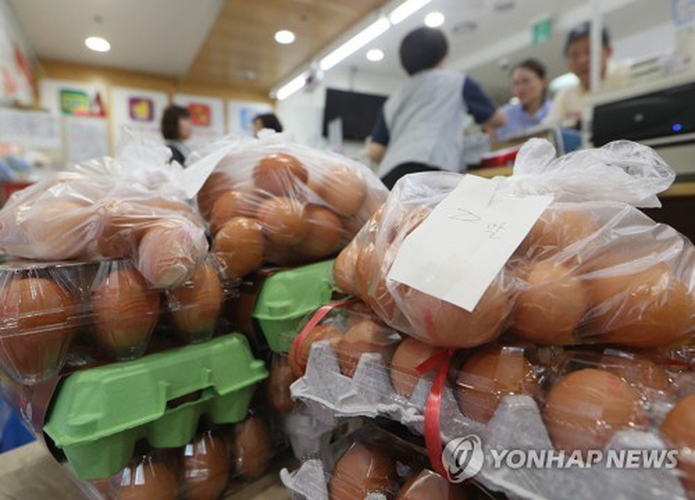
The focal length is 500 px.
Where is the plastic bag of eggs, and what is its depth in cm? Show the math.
Location: (284, 203)
Edge pixels: (202, 214), (385, 189)
Size in pixels = √((385 − 202)² + (214 − 189)²) = 185 px
Physical size ≈ 17.1 cm
Depth = focal length × physical size / size in pixels = 500 × 17.1 / 185 = 46.2 cm
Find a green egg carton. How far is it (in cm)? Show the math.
Location: (146, 397)
Edge pixels: (52, 439), (260, 361)
Size in pixels = √((260 − 52)² + (439 − 361)²) = 222 px
Physical size ≈ 15.7 cm
Depth = focal length × physical size / size in pixels = 500 × 15.7 / 222 = 35.4 cm
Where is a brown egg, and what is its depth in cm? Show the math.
Location: (455, 317)
Edge pixels: (402, 311), (505, 318)
Size in pixels = √((505 − 402)² + (318 − 311)²) = 103 px
Physical size ≈ 5.7 cm
Depth = focal length × physical size / size in pixels = 500 × 5.7 / 103 = 27.7 cm
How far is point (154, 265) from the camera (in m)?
0.345
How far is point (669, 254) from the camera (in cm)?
28.9
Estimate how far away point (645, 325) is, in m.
0.274
